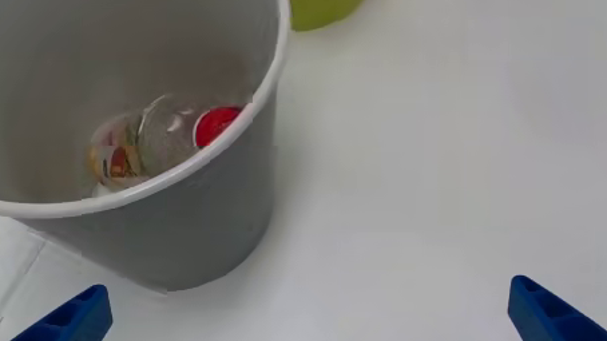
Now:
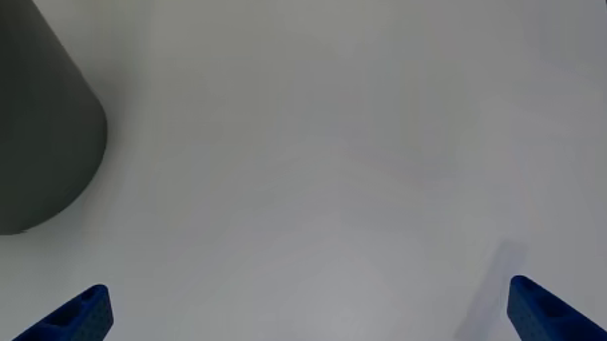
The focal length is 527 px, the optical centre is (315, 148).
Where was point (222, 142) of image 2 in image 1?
[385, 254]
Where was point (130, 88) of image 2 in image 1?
[298, 169]
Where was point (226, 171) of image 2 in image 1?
[386, 286]
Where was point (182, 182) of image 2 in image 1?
[340, 285]
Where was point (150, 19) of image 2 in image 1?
[325, 100]
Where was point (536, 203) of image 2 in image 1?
out of view
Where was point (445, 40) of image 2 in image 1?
out of view
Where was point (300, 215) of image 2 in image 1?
out of view
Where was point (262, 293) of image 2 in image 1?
out of view
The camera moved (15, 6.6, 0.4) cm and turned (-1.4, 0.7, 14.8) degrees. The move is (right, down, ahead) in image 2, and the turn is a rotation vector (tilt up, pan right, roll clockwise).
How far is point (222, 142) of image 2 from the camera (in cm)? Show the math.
In image 1: (385, 254)
Lens distortion: small
Corrected for the turn = (385, 254) rotated by (1.4, -0.7, -14.8) degrees = (401, 220)
Parallax in x = 401 - 222 = 179 px
Pixels from centre = 401 - 315 = 86 px
Depth = (focal length × move right - pixels from centre × move ahead) / parallax = (527 × 15 - 86 × 0.4) / 179 = (7905 - 34.4) / 179 = 7870.6 / 179 = 44.0 cm
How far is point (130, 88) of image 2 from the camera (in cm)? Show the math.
In image 1: (298, 169)
Lens distortion: small
Corrected for the turn = (298, 169) rotated by (1.4, -0.7, -14.8) degrees = (296, 161)
Parallax in x = 296 - 130 = 166 px
Pixels from centre = 296 - 315 = -19 px
Depth = (focal length × move right - pixels from centre × move ahead) / parallax = (527 × 15 - (-19) × 0.4) / 166 = (7905 - (-7.6)) / 166 = 7912.6 / 166 = 47.7 cm
